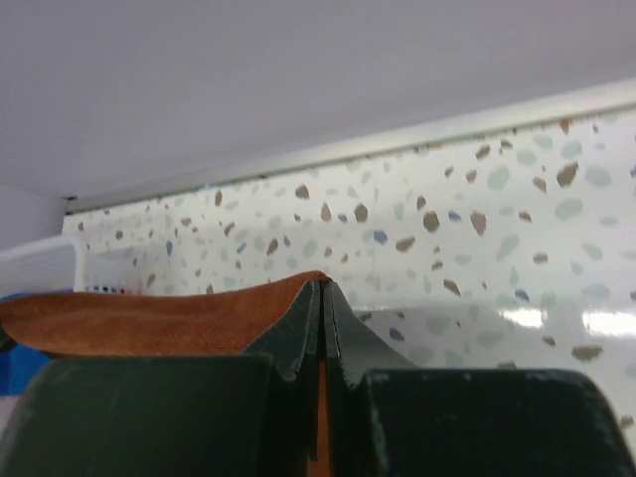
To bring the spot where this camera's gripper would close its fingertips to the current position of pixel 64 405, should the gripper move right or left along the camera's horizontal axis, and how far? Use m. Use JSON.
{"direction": "left", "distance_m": 0.020}

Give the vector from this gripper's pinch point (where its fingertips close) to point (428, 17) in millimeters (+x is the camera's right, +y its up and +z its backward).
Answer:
(68, 165, -102)

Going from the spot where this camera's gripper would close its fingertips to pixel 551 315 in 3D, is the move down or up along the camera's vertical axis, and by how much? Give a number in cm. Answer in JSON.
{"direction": "down", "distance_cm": 3.5}

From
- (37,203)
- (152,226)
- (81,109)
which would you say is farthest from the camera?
(37,203)

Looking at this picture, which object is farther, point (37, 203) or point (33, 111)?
point (37, 203)

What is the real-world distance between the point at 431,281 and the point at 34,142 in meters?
0.496

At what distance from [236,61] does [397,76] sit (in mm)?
129

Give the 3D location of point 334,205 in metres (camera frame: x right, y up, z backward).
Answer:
(0.009, 0.041, -0.406)

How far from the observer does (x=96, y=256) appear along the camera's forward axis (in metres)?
0.466

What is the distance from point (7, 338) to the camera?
28.0cm

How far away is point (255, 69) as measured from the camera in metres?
0.312

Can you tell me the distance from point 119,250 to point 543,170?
1.832ft

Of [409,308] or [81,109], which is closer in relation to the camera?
[409,308]

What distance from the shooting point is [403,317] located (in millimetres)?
348

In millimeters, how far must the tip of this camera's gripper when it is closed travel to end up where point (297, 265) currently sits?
267

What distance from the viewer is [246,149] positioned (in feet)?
1.557

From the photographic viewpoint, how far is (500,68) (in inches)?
11.85

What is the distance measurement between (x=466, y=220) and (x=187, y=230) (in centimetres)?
35.2

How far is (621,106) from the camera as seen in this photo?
296 millimetres

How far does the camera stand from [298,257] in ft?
1.367

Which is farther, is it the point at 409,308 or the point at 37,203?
the point at 37,203

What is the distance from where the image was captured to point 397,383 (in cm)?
3.2

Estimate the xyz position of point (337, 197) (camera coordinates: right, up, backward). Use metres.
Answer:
(0.012, 0.049, -0.406)

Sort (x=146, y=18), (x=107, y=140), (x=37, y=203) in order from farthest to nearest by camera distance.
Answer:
(x=37, y=203), (x=107, y=140), (x=146, y=18)

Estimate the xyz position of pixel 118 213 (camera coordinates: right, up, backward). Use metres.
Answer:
(-0.321, 0.049, -0.602)

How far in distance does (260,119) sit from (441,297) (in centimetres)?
24.7

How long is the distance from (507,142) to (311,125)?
7.42 inches
